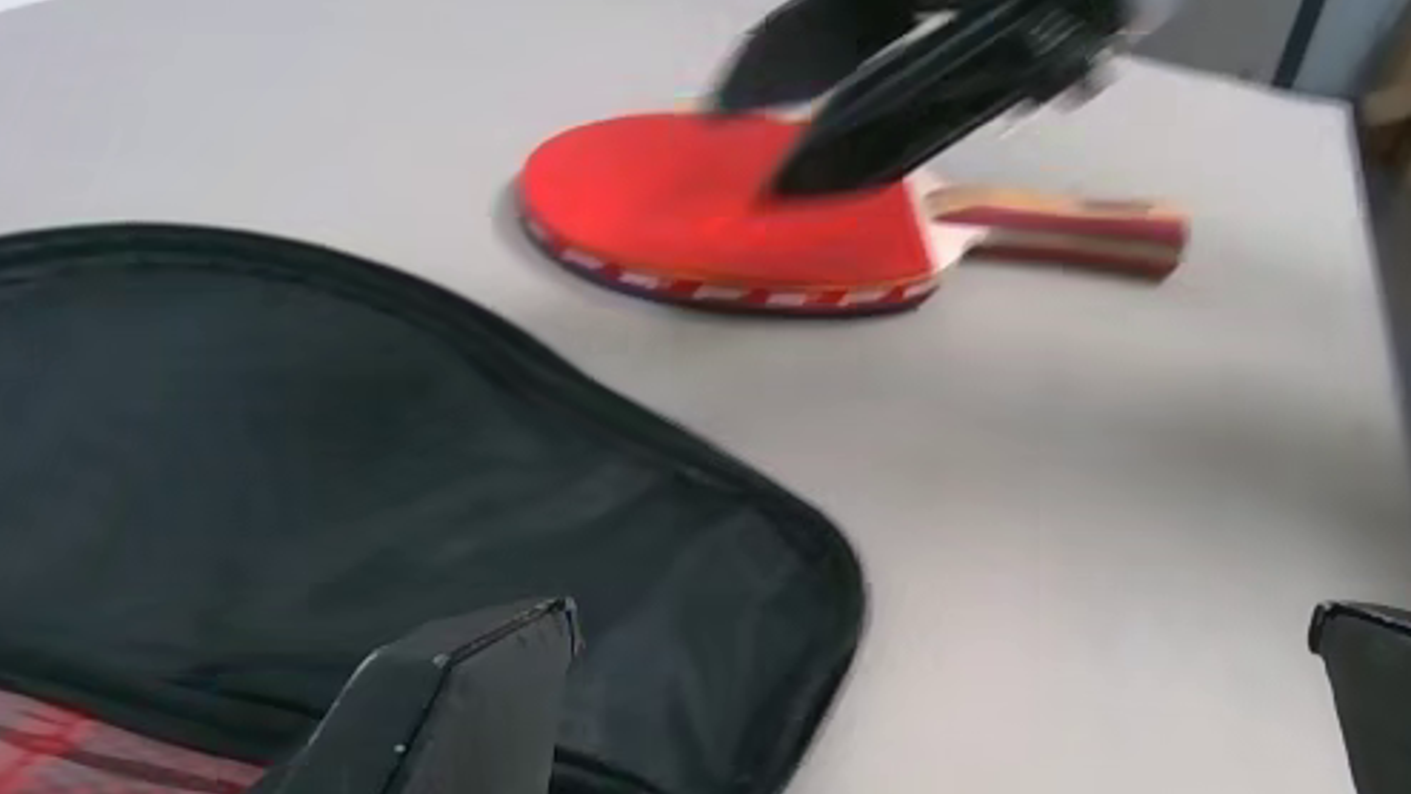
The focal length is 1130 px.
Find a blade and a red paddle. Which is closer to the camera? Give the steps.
Blade: pixel (815, 38), depth ≈ 31.9 cm
Red paddle: pixel (778, 258), depth ≈ 38.4 cm
Compare the depths: 31.9 < 38.4
Closer: blade
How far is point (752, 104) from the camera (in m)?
0.332
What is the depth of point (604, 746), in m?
0.231
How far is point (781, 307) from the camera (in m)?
0.374
